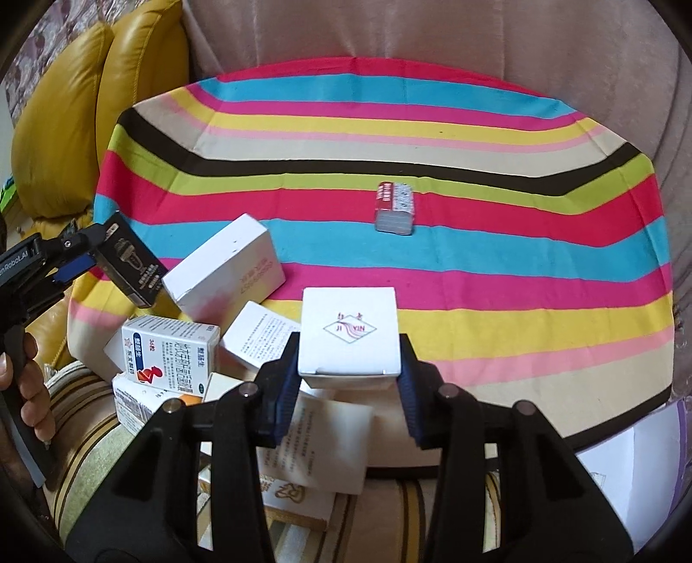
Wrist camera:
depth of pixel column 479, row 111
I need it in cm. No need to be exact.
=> 42
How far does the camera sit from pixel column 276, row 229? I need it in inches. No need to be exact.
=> 11
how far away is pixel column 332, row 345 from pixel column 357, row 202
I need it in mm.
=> 239
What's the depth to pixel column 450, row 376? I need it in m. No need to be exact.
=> 0.18
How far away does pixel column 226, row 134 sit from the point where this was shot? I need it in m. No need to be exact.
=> 0.41
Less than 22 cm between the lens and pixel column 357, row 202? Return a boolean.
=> false
